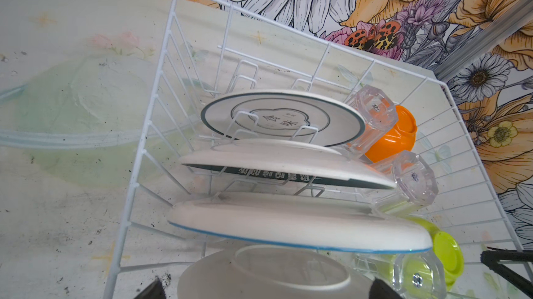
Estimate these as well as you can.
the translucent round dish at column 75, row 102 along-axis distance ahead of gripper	8.4 in
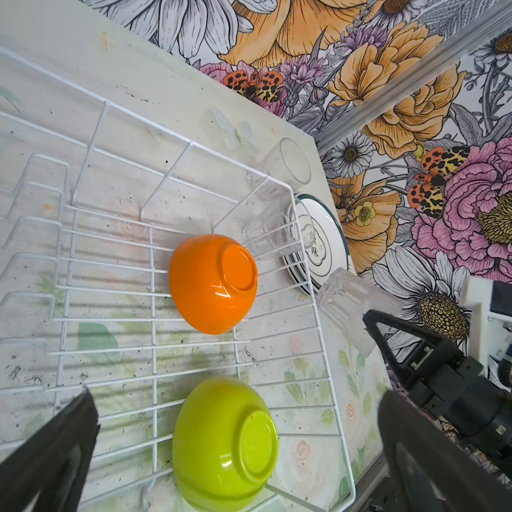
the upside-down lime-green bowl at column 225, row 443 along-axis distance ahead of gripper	3.6 in
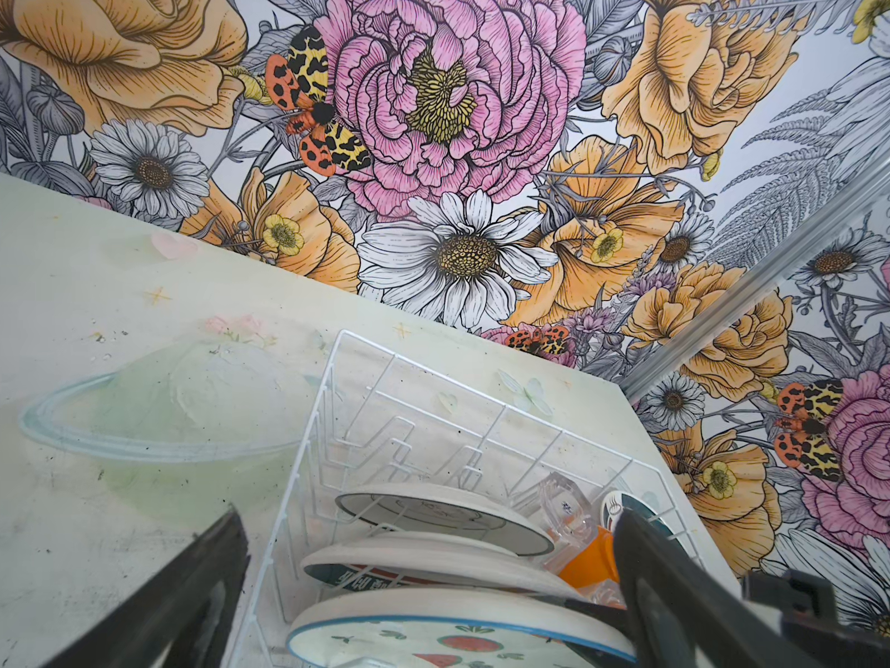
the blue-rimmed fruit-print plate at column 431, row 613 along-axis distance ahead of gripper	1.1 in
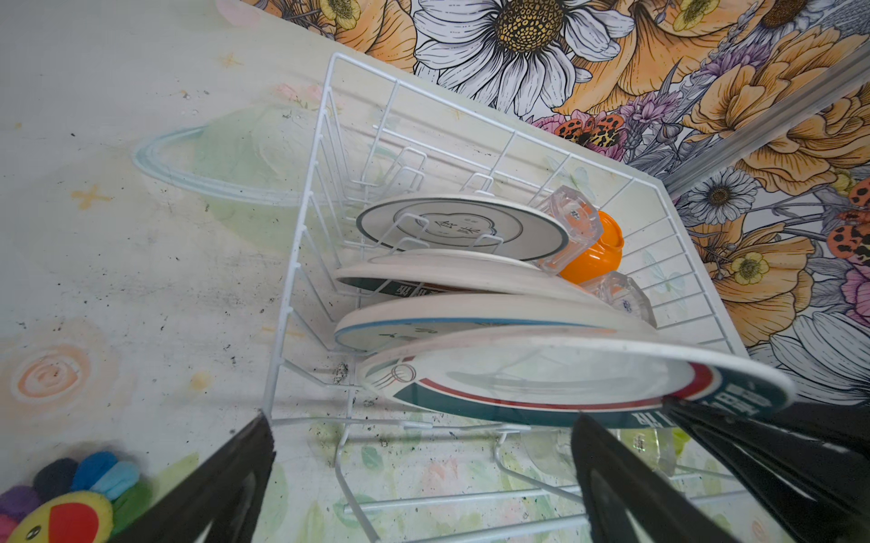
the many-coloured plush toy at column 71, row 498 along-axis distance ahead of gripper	1.4 in
